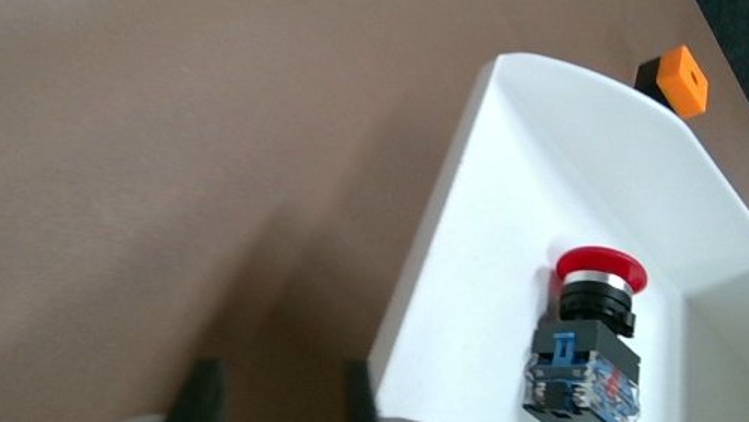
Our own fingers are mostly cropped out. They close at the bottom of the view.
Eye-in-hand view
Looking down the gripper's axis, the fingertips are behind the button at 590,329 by seventy-five millimetres.
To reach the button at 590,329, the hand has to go right.
